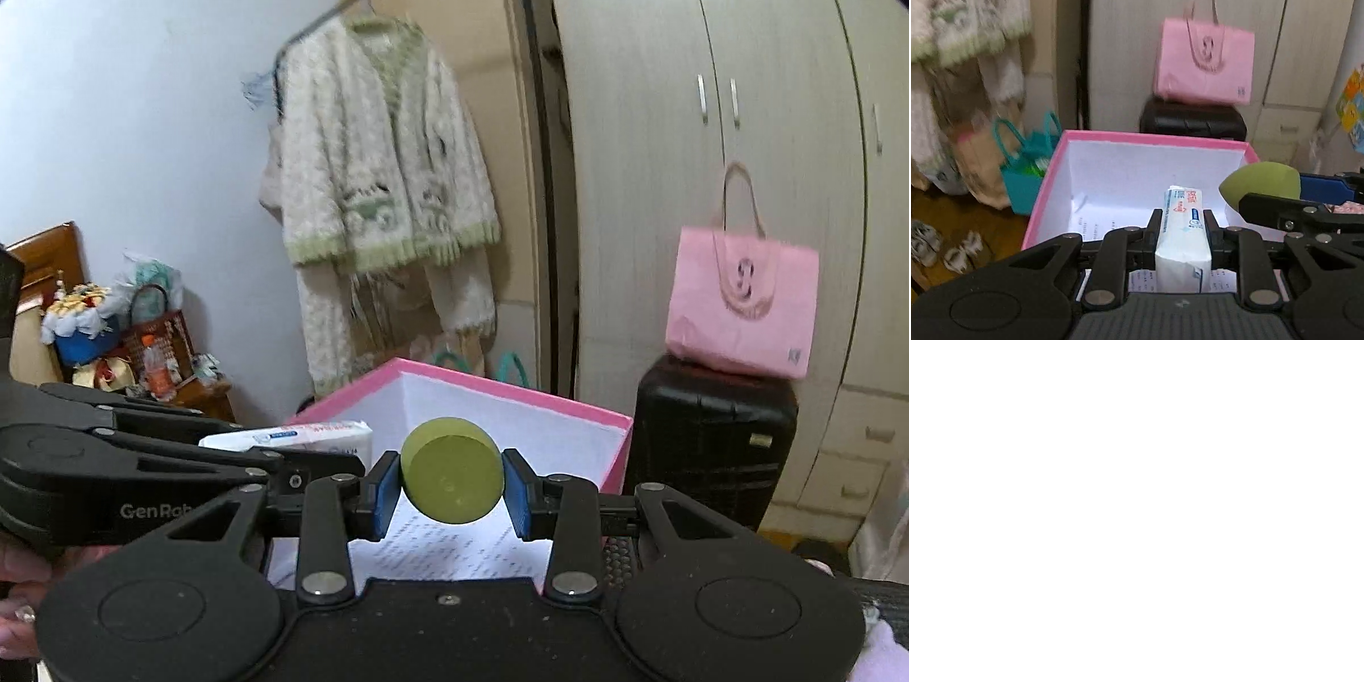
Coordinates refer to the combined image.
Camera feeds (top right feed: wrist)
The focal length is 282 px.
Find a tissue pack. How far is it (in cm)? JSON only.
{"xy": [1182, 238], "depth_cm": 10.5}
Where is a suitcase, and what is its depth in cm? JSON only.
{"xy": [1193, 119], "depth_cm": 89.9}
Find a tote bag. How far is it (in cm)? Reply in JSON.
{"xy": [1207, 68], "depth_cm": 88.6}
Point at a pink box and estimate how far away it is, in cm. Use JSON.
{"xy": [1047, 178], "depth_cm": 21.8}
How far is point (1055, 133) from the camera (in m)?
1.056
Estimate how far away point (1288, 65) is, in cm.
105.5
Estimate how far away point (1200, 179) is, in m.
0.332
